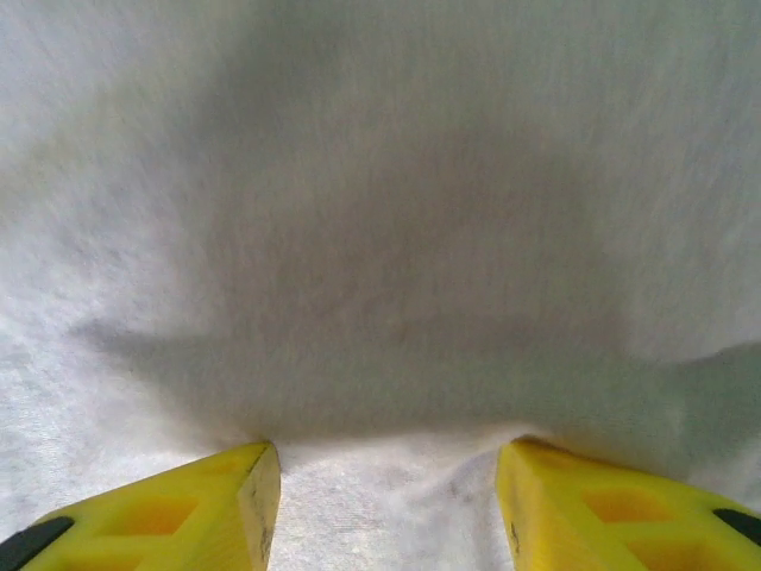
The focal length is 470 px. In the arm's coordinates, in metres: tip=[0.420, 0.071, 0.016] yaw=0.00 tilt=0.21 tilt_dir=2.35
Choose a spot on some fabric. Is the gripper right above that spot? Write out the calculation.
Fabric: at (389, 238)
Spot straight below the gripper: (391, 455)
Gap right in the picture: about 0.001 m
Gap up in the picture: about 0.046 m
Picture right, in the arm's axes = (cos(yaw), sin(yaw)) = (cos(0.00), sin(0.00)) = (1.000, 0.000)
Picture up, in the arm's axes = (-sin(yaw), cos(yaw)) = (0.000, 1.000)
Move = gap right * picture right + gap up * picture up = 0.001 * (1.000, 0.000) + 0.046 * (0.000, 1.000) = (0.001, 0.046) m
Goal = tip + move = (0.420, 0.071) + (0.001, 0.046) = (0.421, 0.117) m
Length of the move = sqrt(0.001^2 + 0.046^2) = 0.046 m
Lined up (within 0.02 m)? 0.046 >= 0.02, so no
